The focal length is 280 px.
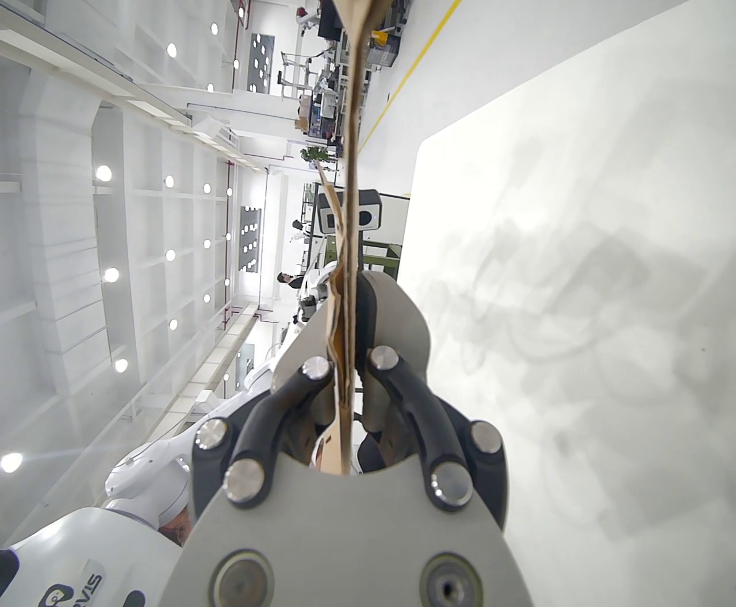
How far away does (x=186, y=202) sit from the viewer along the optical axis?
550.6cm

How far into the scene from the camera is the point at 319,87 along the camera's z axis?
494.7 centimetres

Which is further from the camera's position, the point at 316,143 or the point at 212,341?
the point at 212,341

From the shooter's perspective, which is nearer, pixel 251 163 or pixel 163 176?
pixel 163 176

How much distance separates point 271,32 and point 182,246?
15.804 feet

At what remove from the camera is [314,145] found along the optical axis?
5.706 meters

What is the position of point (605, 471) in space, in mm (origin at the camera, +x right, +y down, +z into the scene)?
(175, 133, 177)

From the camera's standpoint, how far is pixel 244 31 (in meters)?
5.436

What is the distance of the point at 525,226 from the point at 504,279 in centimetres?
6.1

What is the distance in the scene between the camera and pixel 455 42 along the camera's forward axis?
1876mm

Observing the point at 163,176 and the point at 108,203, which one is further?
the point at 163,176

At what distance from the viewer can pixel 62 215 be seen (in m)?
3.329

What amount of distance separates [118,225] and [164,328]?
81.74 inches

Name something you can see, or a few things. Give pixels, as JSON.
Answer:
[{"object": "cardboard", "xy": [346, 242]}]

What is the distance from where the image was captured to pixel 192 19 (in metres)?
4.434

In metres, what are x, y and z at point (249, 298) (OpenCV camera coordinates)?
(-2.832, 0.305, 6.876)

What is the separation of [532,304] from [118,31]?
5576mm

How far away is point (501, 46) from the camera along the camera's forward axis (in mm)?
1340
